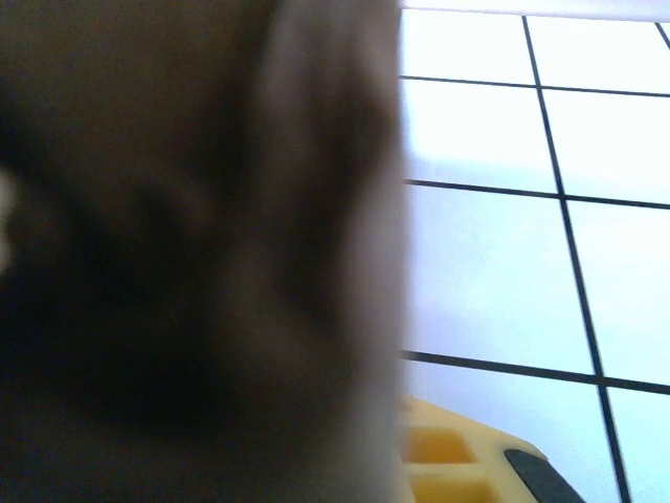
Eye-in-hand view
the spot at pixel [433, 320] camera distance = 18.1 centimeters
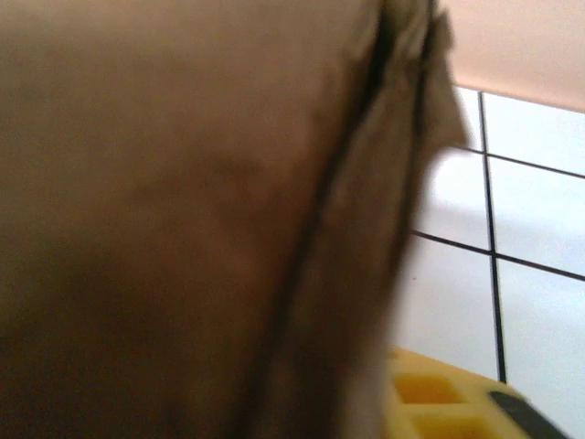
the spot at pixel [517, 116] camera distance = 31.6 centimeters
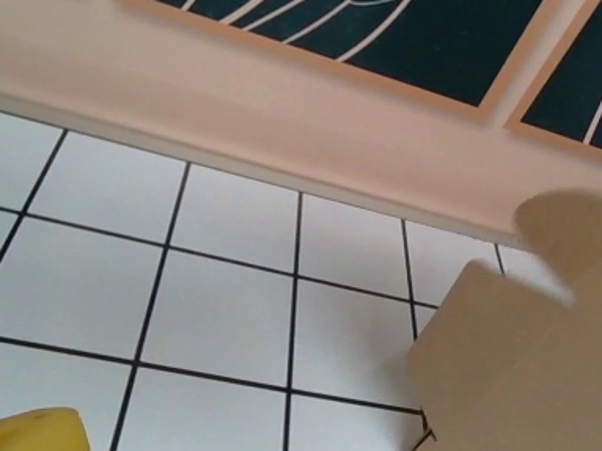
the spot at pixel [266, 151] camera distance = 57.5 centimeters
